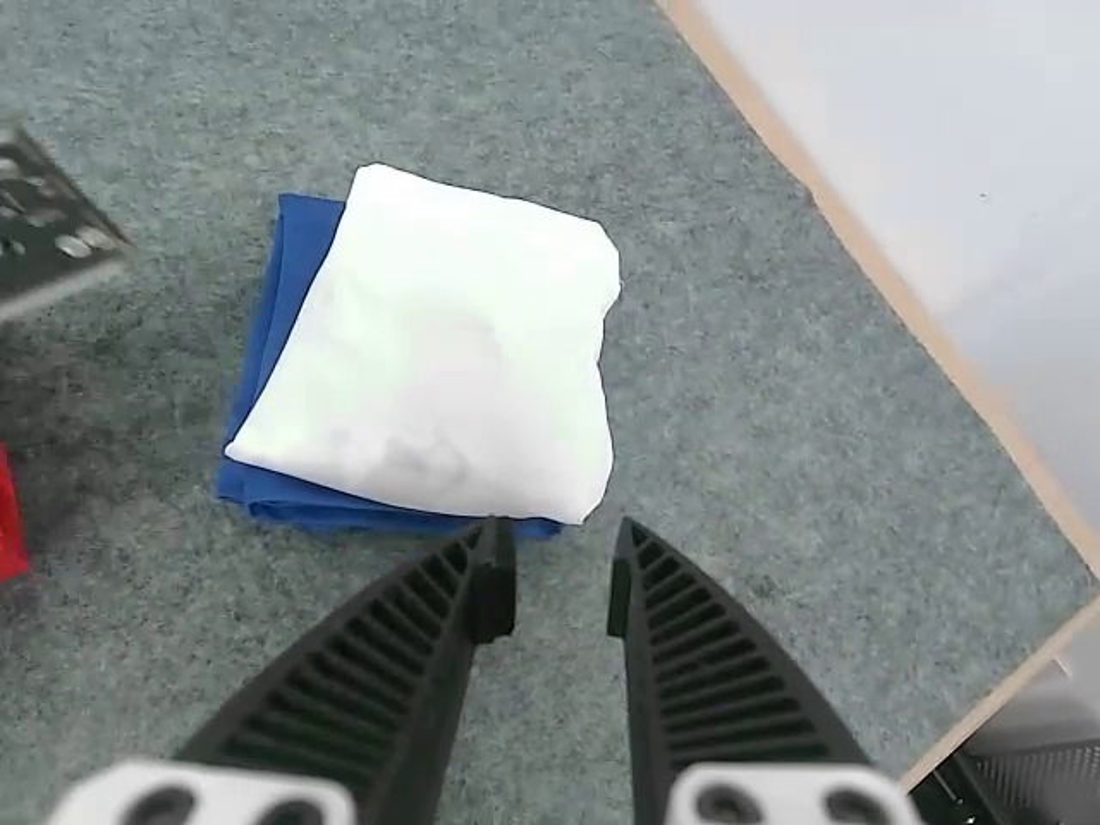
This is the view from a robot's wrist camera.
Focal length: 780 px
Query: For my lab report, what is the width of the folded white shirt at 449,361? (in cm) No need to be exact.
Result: 12
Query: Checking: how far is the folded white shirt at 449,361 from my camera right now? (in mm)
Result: 297
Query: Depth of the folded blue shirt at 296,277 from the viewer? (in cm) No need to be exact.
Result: 31
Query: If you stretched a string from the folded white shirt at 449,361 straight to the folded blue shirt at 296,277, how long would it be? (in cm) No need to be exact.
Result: 7
